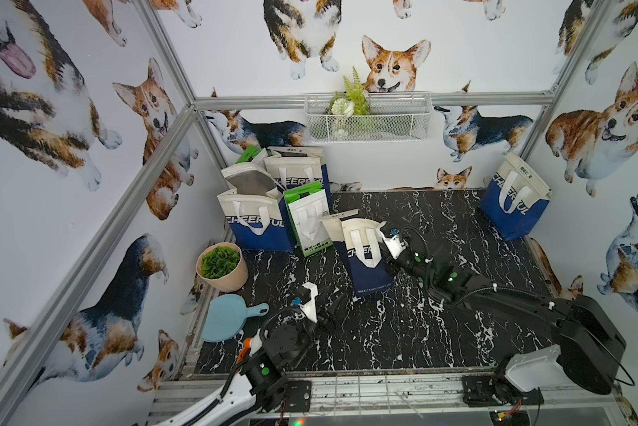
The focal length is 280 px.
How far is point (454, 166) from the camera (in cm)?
119.3
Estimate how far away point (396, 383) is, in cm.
78.1
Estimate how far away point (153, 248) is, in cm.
75.1
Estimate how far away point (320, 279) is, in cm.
97.8
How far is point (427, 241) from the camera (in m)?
0.578
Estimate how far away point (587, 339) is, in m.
0.427
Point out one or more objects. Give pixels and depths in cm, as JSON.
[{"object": "back left blue bag", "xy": [257, 212], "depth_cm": 88.6}, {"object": "front blue white bag", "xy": [290, 168], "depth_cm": 99.1}, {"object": "back right blue bag", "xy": [516, 198], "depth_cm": 97.2}, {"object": "aluminium front rail", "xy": [334, 392], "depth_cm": 76.2}, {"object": "white wire basket", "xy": [393, 117], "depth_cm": 86.0}, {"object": "fern and white flower", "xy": [353, 102], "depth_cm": 83.6}]
